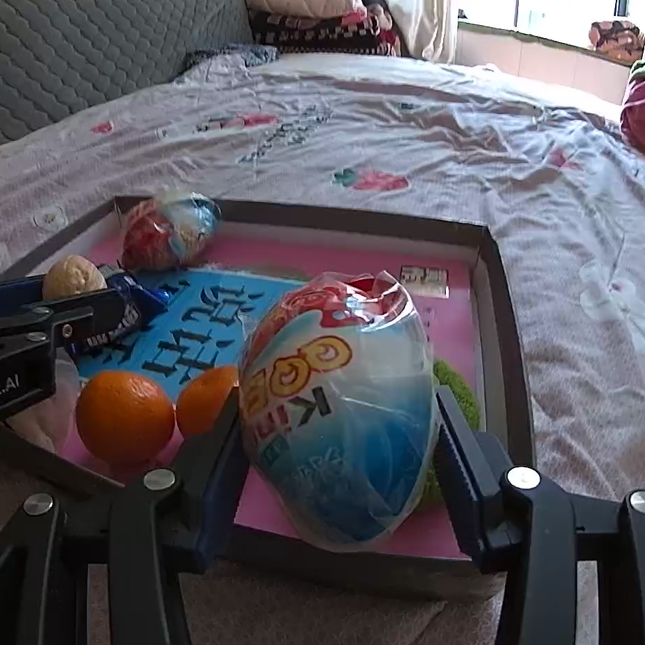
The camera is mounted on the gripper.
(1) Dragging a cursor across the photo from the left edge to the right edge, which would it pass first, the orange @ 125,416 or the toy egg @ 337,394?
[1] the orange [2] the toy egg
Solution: [1] the orange
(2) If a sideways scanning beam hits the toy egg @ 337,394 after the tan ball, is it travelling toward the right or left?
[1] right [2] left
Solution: [1] right
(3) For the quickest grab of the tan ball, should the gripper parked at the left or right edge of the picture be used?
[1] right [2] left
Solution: [2] left
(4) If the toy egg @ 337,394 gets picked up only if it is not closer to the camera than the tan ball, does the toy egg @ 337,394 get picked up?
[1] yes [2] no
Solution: [2] no
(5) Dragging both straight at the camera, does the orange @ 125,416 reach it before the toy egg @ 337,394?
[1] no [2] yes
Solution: [1] no
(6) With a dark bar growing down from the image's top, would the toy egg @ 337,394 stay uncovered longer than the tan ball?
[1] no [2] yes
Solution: [2] yes
